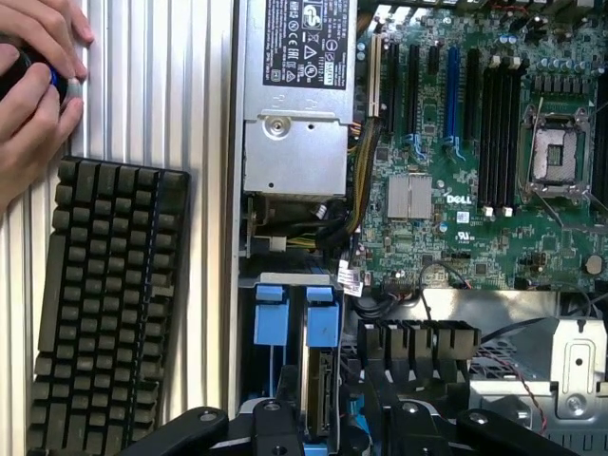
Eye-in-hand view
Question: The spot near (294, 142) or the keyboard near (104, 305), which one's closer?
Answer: The spot near (294, 142)

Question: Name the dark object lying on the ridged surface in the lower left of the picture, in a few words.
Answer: a black keyboard

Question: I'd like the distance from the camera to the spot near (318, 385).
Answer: About 0.252 meters

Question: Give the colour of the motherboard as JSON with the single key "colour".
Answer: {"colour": "green"}

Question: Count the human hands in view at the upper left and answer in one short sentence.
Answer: There are two hands.

